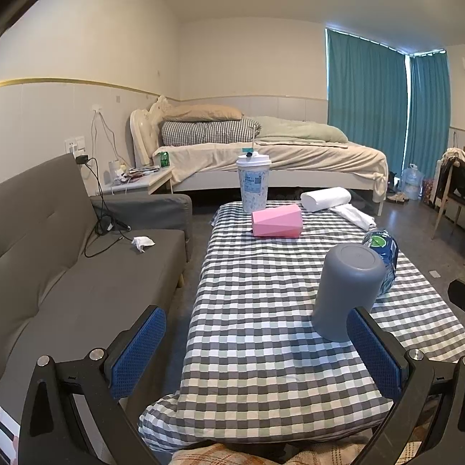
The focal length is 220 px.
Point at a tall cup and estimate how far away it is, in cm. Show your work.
Pixel: (253, 165)
Opposite edges: (239, 184), (268, 179)
Span in pixels = sqrt((268 - 239)**2 + (184 - 179)**2) = 29 px
Real span ~ 7.1 cm
Depth = focal length * real span / span in pixels = 220 * 7.1 / 29 = 53.9 cm
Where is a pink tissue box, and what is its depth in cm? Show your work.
Pixel: (280, 221)
Opposite edges: (252, 222), (301, 220)
Span in pixels = sqrt((301 - 252)**2 + (222 - 220)**2) = 49 px
Real span ~ 9.8 cm
Depth = focal length * real span / span in pixels = 220 * 9.8 / 49 = 44.0 cm
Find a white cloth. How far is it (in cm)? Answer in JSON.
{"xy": [314, 200], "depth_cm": 55.0}
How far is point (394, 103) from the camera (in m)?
2.563
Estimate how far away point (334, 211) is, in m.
0.566
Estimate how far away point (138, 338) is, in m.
0.078
